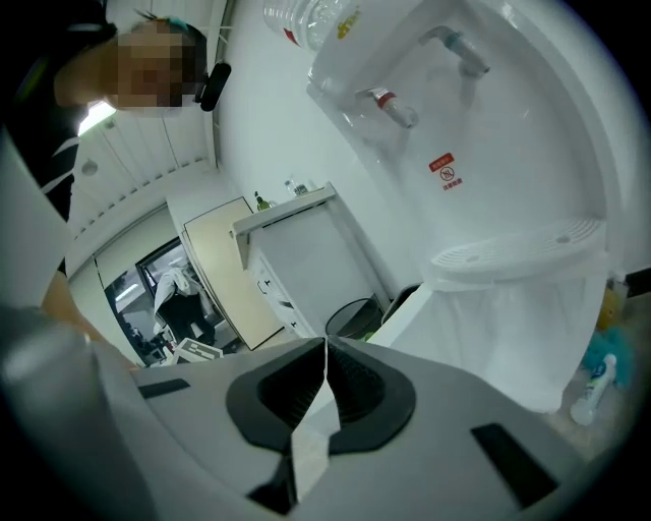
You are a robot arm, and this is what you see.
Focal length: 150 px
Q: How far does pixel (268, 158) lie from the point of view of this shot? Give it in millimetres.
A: 998
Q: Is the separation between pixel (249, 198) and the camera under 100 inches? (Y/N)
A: Y
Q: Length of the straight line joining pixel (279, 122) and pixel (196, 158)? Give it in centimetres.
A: 221.7
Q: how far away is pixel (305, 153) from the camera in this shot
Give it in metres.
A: 0.726
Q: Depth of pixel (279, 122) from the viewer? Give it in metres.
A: 0.723
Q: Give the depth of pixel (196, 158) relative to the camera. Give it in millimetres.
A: 1753
